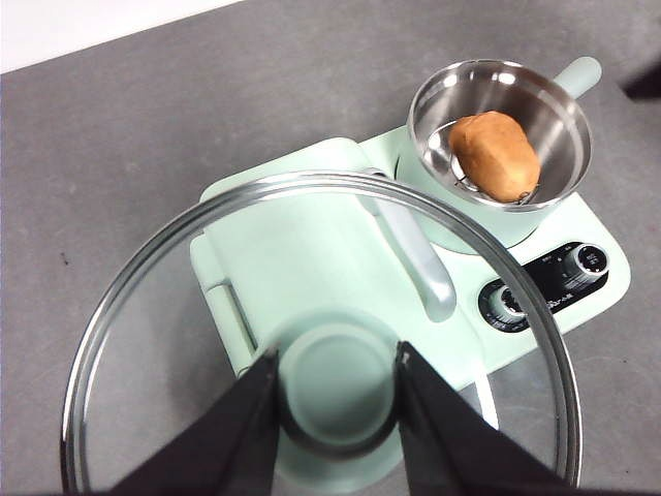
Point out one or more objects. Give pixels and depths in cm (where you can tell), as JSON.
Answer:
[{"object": "mint-green small steamer", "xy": [501, 119], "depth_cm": 41.2}, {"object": "glass lid", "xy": [155, 300]}, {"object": "orange-brown potato", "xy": [497, 155], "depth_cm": 39.4}]

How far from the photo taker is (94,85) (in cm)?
57.8

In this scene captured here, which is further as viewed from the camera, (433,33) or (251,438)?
(433,33)

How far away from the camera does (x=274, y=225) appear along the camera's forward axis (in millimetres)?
411

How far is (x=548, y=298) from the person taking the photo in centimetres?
42.7

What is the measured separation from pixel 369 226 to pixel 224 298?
139 millimetres

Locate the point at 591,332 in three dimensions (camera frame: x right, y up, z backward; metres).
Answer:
(0.256, -0.085, -0.478)

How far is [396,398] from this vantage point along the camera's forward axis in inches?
4.51

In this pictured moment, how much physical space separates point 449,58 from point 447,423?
2.070ft

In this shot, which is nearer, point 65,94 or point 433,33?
point 65,94

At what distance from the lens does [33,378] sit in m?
0.430

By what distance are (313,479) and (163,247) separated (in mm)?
90

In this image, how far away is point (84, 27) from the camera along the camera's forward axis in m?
0.577

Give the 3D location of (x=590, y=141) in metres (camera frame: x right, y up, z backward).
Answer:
(0.215, 0.092, -0.403)

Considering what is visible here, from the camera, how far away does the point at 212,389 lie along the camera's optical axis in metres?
0.435

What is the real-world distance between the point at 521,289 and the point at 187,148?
47.0 cm

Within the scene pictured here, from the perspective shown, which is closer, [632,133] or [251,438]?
[251,438]

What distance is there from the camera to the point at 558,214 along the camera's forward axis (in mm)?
468
